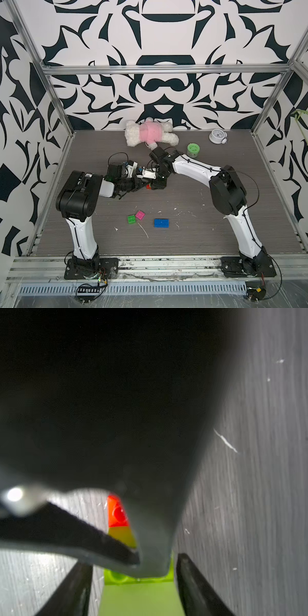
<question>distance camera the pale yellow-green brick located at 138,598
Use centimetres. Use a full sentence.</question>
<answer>The scene depth at the pale yellow-green brick located at 138,598 is 6.8 cm.</answer>
